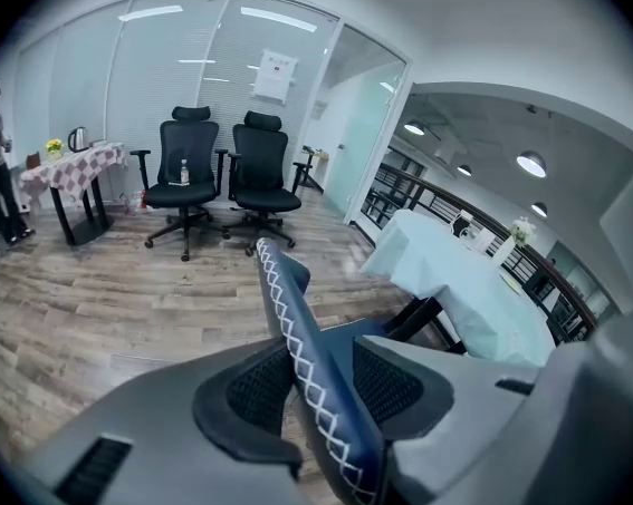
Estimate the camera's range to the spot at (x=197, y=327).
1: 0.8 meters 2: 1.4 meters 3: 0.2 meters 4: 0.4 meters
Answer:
1
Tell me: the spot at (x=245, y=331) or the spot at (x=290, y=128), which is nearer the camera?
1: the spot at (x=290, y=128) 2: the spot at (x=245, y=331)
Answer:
2
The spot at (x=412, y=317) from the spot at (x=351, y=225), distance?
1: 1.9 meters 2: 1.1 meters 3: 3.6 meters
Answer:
1
